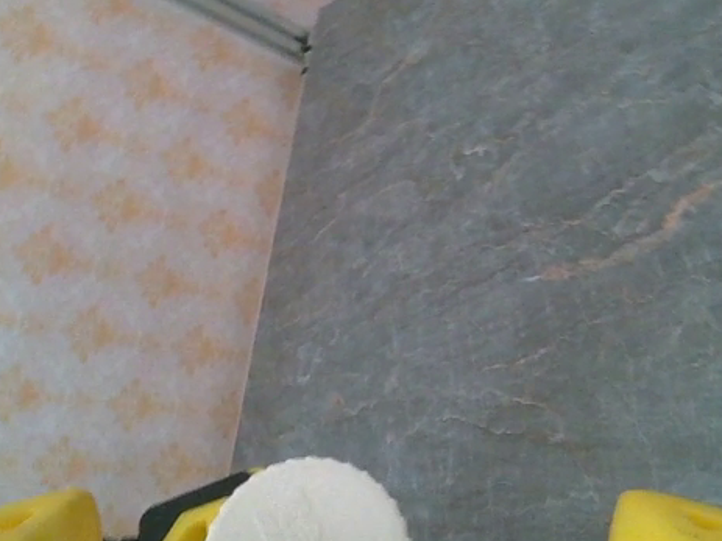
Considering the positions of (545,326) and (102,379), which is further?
(102,379)

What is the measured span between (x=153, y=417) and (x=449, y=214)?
431mm

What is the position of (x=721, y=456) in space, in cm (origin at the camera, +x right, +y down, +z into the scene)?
(17.4, 9.0, 29.1)

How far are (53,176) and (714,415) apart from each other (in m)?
0.619

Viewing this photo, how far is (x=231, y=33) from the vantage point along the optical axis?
0.748m

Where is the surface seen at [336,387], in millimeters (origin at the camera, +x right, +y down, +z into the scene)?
(-23, 105, 542)

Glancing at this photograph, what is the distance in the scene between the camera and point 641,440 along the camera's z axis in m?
0.323

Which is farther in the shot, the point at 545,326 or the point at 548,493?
the point at 545,326

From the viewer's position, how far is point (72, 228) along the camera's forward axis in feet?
2.101

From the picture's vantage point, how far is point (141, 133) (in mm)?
684

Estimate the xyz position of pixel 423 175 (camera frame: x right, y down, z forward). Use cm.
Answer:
(5.2, -7.9, 51.0)

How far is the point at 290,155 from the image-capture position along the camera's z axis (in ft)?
2.307

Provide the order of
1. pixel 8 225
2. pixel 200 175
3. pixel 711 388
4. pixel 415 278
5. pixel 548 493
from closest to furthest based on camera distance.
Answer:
pixel 711 388, pixel 548 493, pixel 415 278, pixel 8 225, pixel 200 175

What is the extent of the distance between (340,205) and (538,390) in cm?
29.2

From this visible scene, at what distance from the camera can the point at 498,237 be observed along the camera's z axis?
1.417 ft

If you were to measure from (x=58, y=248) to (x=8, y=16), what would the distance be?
0.767 ft

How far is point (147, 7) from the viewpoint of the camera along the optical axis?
687mm

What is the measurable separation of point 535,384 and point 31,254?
0.512 m

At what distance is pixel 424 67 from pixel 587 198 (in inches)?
8.76

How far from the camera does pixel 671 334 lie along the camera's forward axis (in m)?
0.323

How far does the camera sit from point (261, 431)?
62.6cm

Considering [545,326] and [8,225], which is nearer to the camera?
[545,326]

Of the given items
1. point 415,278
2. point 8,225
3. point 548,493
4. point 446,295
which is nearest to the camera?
point 548,493
